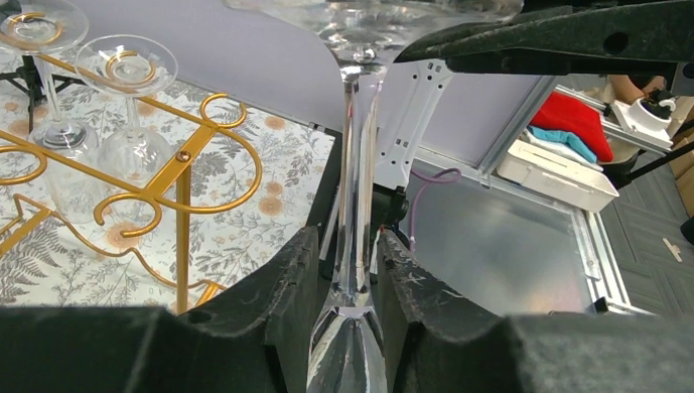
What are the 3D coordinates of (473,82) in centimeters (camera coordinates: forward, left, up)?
(83.1, -24.6, 22.2)

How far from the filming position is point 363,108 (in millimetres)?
107

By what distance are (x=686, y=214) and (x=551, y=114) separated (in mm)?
2354

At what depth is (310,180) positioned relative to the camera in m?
0.784

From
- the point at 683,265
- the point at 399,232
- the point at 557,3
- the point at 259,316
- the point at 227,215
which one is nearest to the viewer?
the point at 259,316

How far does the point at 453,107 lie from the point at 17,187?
75.2 cm

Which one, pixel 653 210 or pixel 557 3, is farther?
pixel 653 210

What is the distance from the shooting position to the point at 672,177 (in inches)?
117.19

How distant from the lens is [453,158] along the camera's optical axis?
3.141 feet

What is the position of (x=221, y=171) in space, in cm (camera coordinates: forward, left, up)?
(73.7, 21.4, 4.2)

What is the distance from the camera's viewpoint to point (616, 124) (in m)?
1.266

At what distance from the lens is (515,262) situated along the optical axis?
80.5 cm

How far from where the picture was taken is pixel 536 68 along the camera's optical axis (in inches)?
6.67

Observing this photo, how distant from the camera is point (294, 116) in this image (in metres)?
0.948

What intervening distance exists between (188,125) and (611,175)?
1.253m

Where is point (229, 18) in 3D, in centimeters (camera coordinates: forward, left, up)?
(82.3, 22.7, 34.3)

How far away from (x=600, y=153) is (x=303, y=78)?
29.11 inches

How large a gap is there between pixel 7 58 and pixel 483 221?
3.055 ft

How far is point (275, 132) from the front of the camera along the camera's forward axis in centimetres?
84.2

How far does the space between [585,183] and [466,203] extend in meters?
0.286

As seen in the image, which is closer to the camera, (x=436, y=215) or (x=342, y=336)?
(x=342, y=336)

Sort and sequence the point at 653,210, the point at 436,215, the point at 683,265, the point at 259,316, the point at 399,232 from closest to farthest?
the point at 259,316, the point at 399,232, the point at 436,215, the point at 683,265, the point at 653,210
